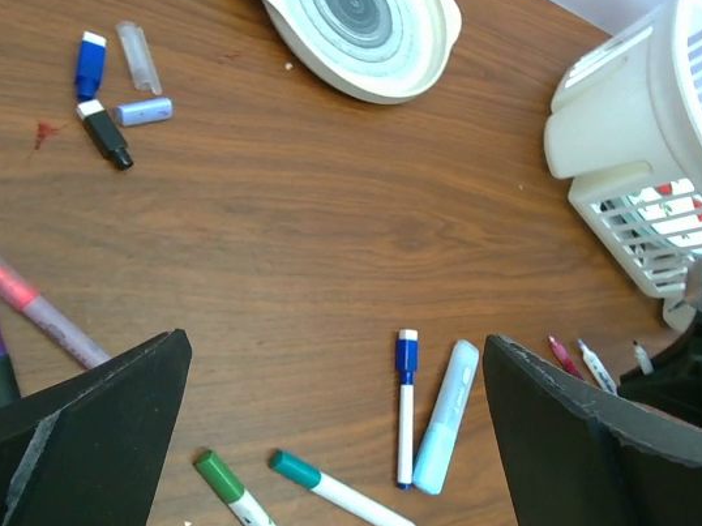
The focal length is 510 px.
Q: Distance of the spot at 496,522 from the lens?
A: 40.2cm
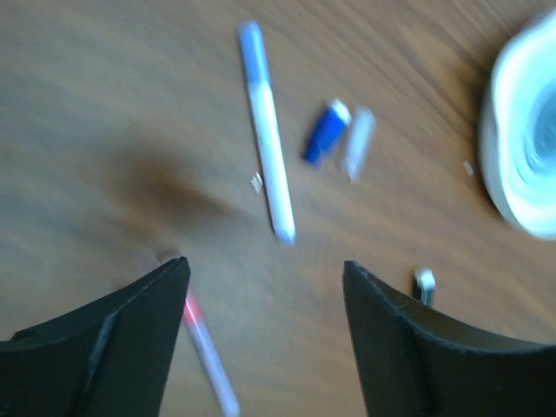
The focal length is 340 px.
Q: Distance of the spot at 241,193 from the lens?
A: 20.2cm
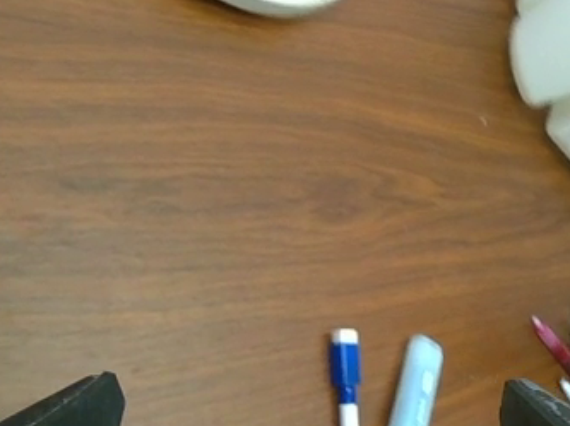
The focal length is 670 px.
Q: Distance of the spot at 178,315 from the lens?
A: 31.8cm
